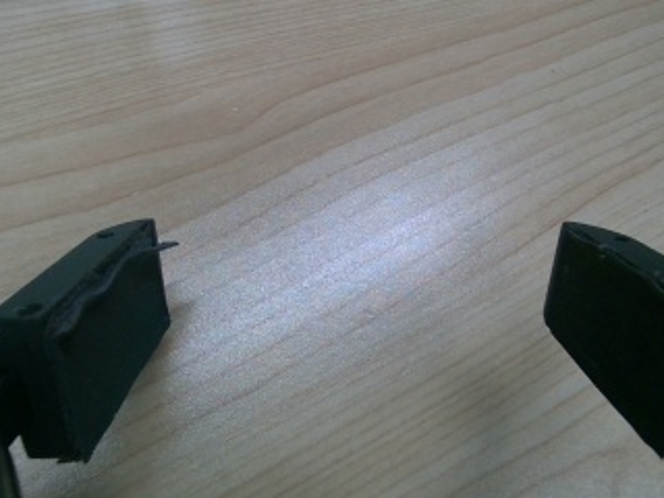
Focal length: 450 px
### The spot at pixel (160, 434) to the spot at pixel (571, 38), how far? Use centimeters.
Best guess: 20.1 centimeters.

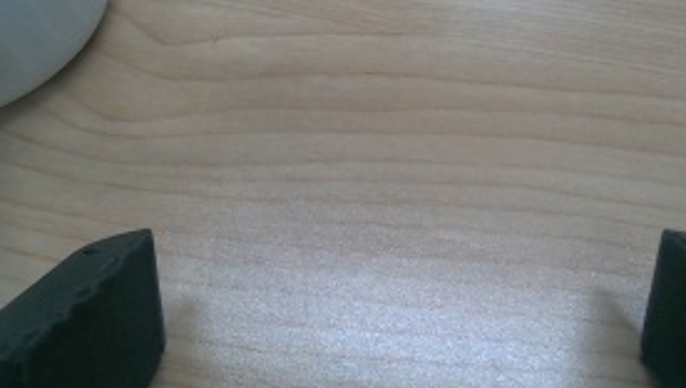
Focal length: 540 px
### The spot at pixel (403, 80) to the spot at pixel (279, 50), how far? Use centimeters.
Best guess: 3.2 centimeters.

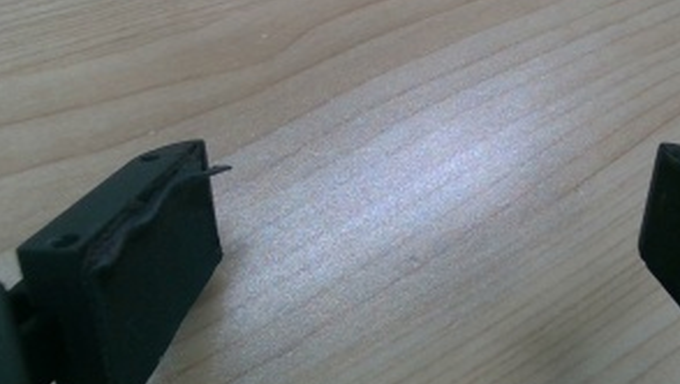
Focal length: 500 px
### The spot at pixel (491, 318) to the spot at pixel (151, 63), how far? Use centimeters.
Best guess: 10.3 centimeters.

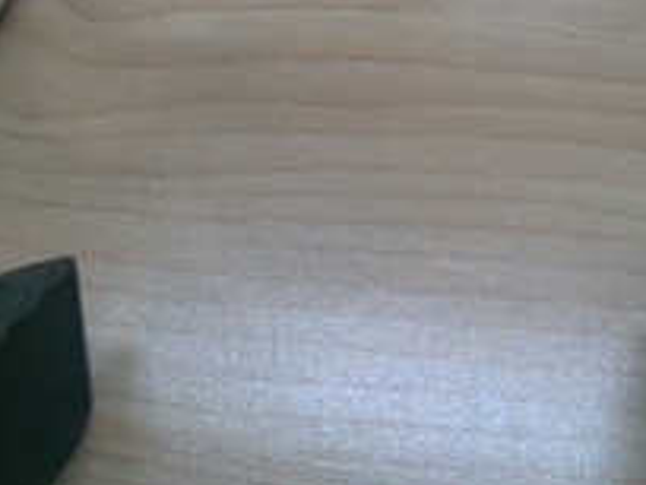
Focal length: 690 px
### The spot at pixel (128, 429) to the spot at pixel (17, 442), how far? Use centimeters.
Best guess: 3.0 centimeters.

